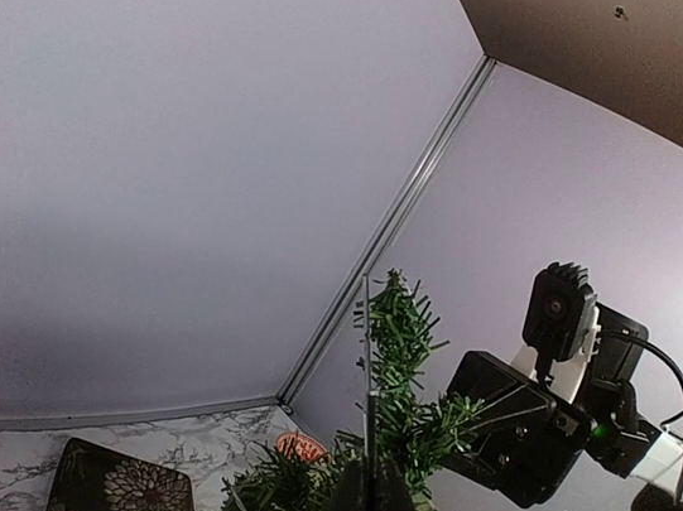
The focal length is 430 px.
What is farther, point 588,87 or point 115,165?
point 588,87

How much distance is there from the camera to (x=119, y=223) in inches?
19.32

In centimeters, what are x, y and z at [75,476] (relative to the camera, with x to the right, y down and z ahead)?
(-35.7, 28.9, 43.8)

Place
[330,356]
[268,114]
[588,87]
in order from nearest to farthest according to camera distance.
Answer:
[268,114]
[330,356]
[588,87]

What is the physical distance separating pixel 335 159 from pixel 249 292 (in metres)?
0.275

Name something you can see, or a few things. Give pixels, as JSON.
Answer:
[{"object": "star", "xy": [369, 348]}]

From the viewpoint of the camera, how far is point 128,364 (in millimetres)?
607

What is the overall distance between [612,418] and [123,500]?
580 millimetres

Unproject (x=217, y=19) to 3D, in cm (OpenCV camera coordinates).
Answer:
(-15.1, -28.0, 44.1)

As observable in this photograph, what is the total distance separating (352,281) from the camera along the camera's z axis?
95.5 cm

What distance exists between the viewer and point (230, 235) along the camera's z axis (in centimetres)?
64.1

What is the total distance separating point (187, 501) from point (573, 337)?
21.69 inches

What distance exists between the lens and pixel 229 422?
77.9 cm

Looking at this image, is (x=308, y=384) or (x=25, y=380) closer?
(x=25, y=380)

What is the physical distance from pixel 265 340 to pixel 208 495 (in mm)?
346

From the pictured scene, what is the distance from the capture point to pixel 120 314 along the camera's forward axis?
1.822 feet

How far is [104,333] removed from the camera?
548mm

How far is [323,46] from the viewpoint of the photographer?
0.570m
